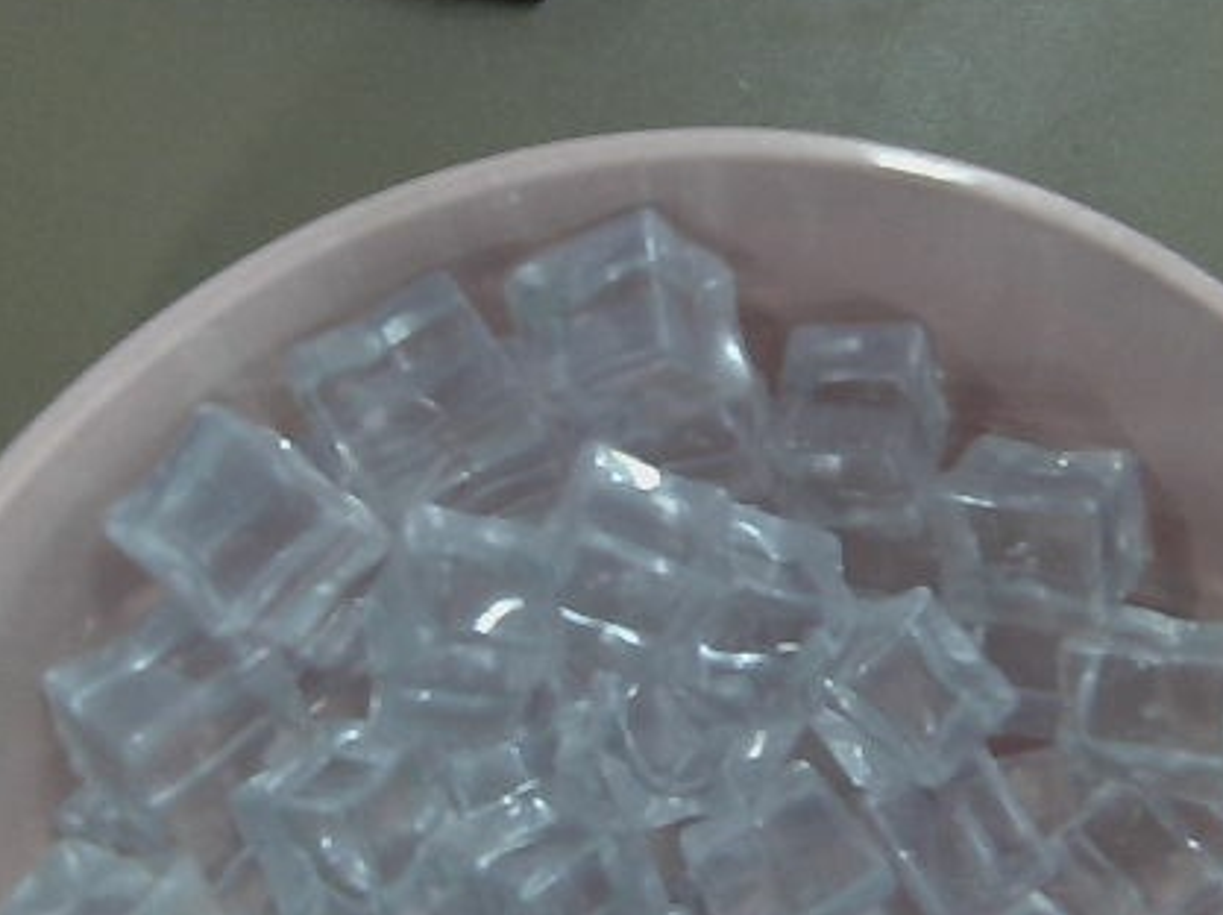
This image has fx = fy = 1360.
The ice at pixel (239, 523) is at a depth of 0.170 m.
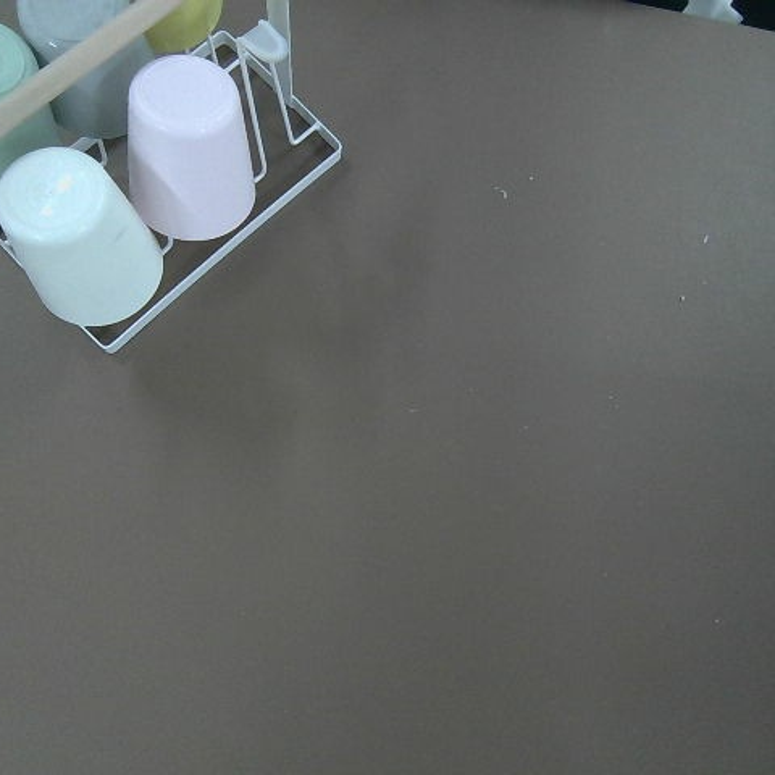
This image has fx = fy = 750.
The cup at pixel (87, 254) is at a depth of 0.389 m.
